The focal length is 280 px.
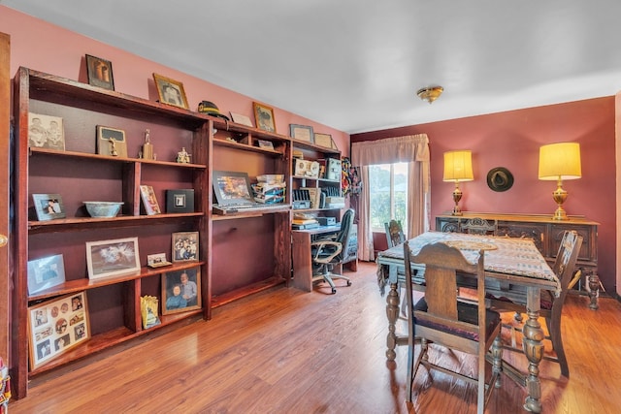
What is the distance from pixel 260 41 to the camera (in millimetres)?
2127

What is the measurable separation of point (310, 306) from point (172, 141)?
2.13 metres

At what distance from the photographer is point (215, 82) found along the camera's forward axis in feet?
9.45

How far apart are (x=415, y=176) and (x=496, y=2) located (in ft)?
9.37

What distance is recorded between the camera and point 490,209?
390 cm

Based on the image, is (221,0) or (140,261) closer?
(221,0)

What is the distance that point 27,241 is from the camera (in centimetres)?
168

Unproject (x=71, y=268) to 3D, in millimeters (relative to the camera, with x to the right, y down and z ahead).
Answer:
(-1725, 441, 2021)

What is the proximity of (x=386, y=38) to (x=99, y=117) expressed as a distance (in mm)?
2233

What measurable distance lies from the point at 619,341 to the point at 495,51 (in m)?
2.53

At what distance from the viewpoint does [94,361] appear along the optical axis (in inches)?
77.4

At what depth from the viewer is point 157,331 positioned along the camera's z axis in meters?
2.33

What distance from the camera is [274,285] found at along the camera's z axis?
11.2 feet

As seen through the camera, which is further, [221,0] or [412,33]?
[412,33]

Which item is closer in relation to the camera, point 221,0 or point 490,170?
point 221,0

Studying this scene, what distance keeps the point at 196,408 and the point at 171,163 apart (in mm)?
1743

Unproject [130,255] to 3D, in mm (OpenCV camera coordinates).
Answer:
(-1452, 391, 2262)

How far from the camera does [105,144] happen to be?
209 centimetres

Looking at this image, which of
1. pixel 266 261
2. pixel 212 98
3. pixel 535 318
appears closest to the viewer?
pixel 535 318

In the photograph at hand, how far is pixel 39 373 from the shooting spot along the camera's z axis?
5.64 ft

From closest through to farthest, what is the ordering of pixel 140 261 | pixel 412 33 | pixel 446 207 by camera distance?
pixel 412 33 < pixel 140 261 < pixel 446 207

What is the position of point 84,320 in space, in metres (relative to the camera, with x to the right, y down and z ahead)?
(-1.65, 0.83, 2.05)

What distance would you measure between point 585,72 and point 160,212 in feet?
13.4
